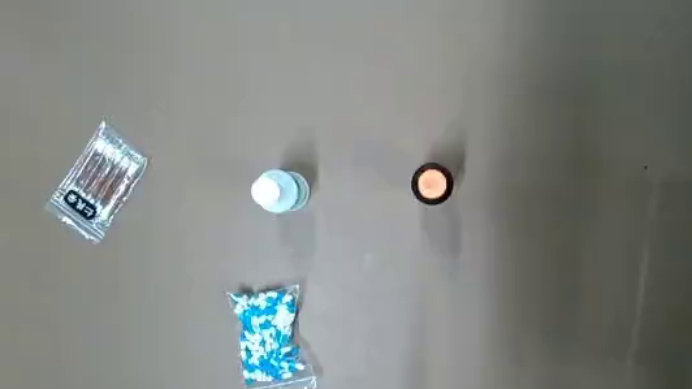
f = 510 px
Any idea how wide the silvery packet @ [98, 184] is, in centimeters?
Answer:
about 7.4 cm
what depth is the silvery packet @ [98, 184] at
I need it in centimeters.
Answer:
about 60.8 cm
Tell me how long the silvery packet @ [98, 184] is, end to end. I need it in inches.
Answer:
about 5.1 in
